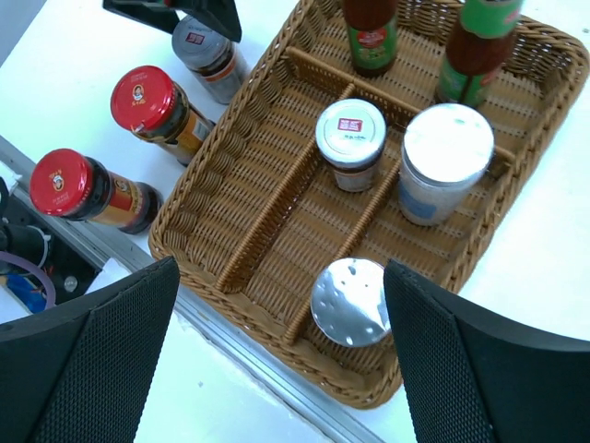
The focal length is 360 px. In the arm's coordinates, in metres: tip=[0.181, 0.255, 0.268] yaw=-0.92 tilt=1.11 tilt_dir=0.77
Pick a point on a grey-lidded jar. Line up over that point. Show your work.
Grey-lidded jar: at (207, 53)
Where the gripper would land: (320, 281)
Gap right in the picture ≈ -0.128 m
Gap up in the picture ≈ 0.242 m
Picture right, in the arm's axes = (cos(yaw), sin(yaw)) = (cos(-0.92), sin(-0.92)) = (0.606, -0.796)
Picture up, in the arm's axes = (-sin(yaw), cos(yaw)) = (0.796, 0.606)
Move = gap right · picture right + gap up · picture up = -0.128 · (0.606, -0.796) + 0.242 · (0.796, 0.606) = (0.115, 0.249) m
Goal = tip + move = (0.181, 0.255) + (0.115, 0.249) = (0.296, 0.504) m
Length of the move = √(0.115² + 0.249²) = 0.274 m
Already lined up (within 0.02 m)? 0.274 ≥ 0.02, so no
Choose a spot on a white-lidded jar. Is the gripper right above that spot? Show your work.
White-lidded jar: at (447, 147)
Where the gripper would land: (320, 281)
Gap right in the picture ≈ 0.086 m
Gap up in the picture ≈ 0.089 m
Picture right, in the arm's axes = (cos(yaw), sin(yaw)) = (cos(-0.92), sin(-0.92)) = (0.606, -0.796)
Picture up, in the arm's axes = (-sin(yaw), cos(yaw)) = (0.796, 0.606)
Move = gap right · picture right + gap up · picture up = 0.086 · (0.606, -0.796) + 0.089 · (0.796, 0.606) = (0.123, -0.015) m
Goal = tip + move = (0.181, 0.255) + (0.123, -0.015) = (0.304, 0.240) m
Length of the move = √(0.123² + (-0.015)²) = 0.124 m
Lined up (within 0.02 m)? 0.124 ≥ 0.02, so no
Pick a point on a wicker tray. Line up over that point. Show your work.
Wicker tray: at (249, 180)
Where the gripper would land: (320, 281)
Gap right in the picture ≈ -0.111 m
Gap up in the picture ≈ 0.130 m
Picture right, in the arm's axes = (cos(yaw), sin(yaw)) = (cos(-0.92), sin(-0.92)) = (0.606, -0.796)
Picture up, in the arm's axes = (-sin(yaw), cos(yaw)) = (0.796, 0.606)
Move = gap right · picture right + gap up · picture up = -0.111 · (0.606, -0.796) + 0.130 · (0.796, 0.606) = (0.036, 0.167) m
Goal = tip + move = (0.181, 0.255) + (0.036, 0.167) = (0.217, 0.422) m
Length of the move = √(0.036² + 0.167²) = 0.171 m
Already lined up (within 0.02 m)? 0.171 ≥ 0.02, so no
